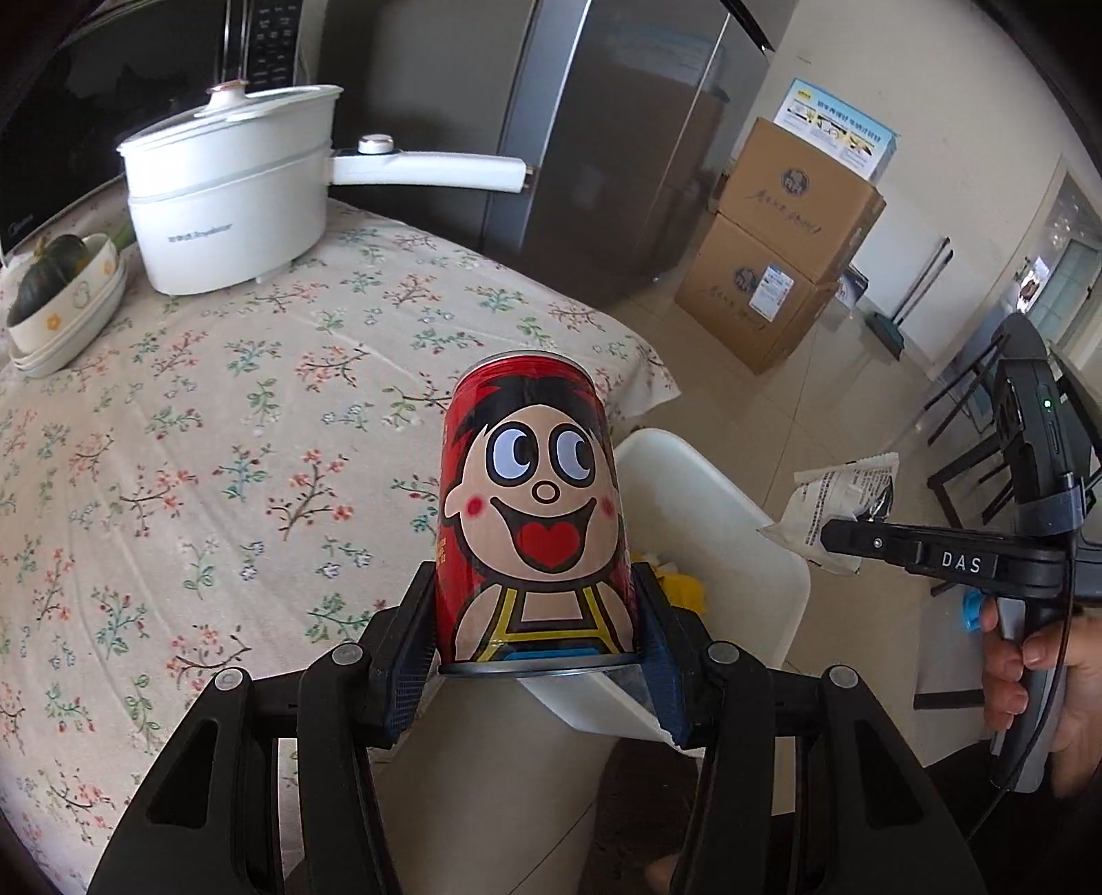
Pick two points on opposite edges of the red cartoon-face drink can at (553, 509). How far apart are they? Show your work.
Real size ~ 4.7 cm
Edge pixels: (438, 517), (619, 505)
Size in pixels = sqrt((619 - 438)**2 + (517 - 505)**2) = 181 px
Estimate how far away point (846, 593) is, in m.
0.683
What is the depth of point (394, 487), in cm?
23.1
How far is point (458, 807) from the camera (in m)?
0.339
